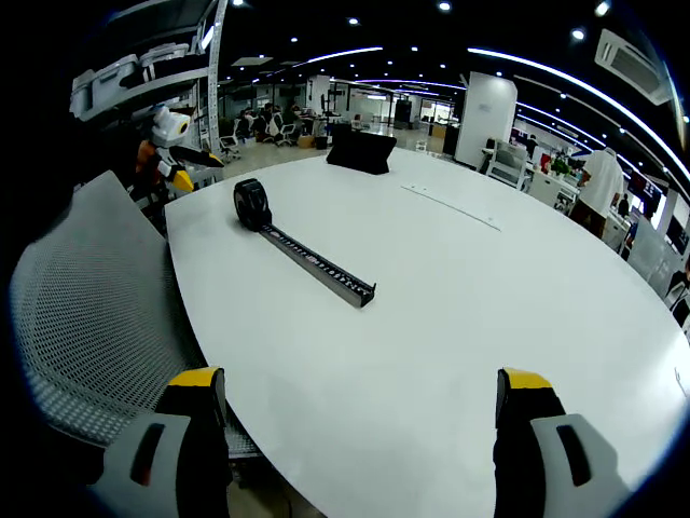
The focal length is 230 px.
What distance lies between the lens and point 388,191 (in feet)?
1.910

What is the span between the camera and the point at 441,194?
60.8cm

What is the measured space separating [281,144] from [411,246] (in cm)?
522.9

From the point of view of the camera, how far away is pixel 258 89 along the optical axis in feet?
15.006

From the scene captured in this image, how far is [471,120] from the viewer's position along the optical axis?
395.6cm

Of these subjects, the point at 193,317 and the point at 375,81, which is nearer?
the point at 193,317

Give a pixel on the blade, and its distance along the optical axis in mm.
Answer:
(318,262), 312 mm

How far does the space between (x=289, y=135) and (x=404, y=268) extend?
524.5 cm

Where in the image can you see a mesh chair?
(98, 314)

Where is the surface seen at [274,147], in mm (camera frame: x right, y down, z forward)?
(-1786, -2616, 4451)

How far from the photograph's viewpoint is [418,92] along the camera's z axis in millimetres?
4891

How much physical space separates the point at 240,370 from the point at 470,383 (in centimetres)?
23.7

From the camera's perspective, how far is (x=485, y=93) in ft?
11.235

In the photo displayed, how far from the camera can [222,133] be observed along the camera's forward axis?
349.4 cm

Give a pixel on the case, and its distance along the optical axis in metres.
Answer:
(253, 202), 0.358 metres

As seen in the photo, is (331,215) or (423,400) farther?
(331,215)

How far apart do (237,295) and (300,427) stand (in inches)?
7.27

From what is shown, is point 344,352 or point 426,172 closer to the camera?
point 344,352

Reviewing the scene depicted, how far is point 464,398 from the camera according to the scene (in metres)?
0.181

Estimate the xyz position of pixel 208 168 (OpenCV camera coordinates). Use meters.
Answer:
(-0.757, -0.495, 0.944)
